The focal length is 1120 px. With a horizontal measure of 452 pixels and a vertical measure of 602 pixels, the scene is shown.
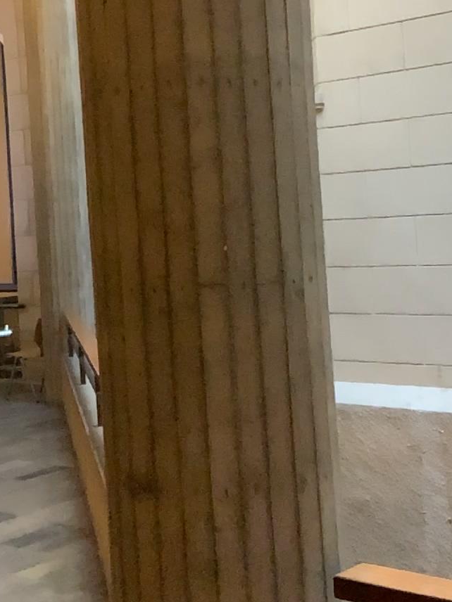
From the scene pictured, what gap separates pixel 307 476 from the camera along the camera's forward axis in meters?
2.48

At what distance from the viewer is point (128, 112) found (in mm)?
2387

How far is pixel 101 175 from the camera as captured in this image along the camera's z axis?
7.94 feet

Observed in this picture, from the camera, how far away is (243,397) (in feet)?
7.85

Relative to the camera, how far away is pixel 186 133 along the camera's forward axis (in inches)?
92.1

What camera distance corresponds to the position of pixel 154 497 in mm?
2452

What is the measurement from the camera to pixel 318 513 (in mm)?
2552

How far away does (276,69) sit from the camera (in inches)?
93.6

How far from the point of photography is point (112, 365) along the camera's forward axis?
251cm
